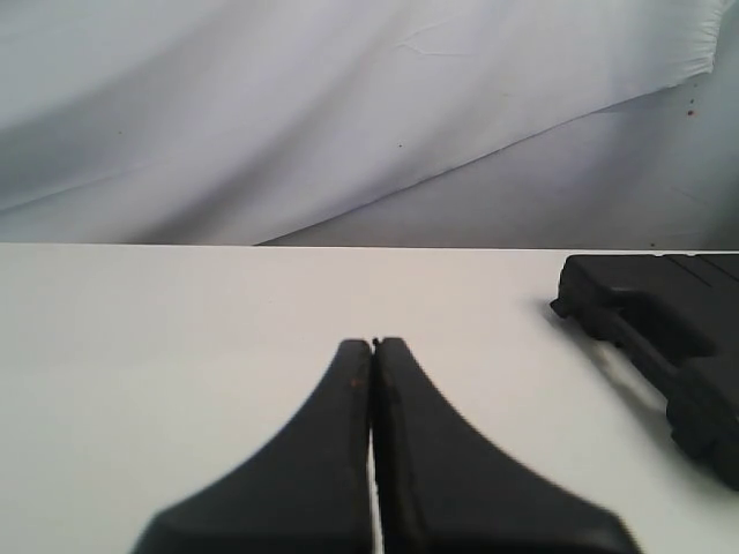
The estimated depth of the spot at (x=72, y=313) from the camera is 54.3 cm.
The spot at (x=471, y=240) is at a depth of 106.3 cm.
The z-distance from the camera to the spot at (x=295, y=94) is 87.6 cm.
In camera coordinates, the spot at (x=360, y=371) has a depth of 9.9 cm.
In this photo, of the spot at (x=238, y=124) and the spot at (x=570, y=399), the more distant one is the spot at (x=238, y=124).
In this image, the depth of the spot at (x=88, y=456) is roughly 38.1 cm.
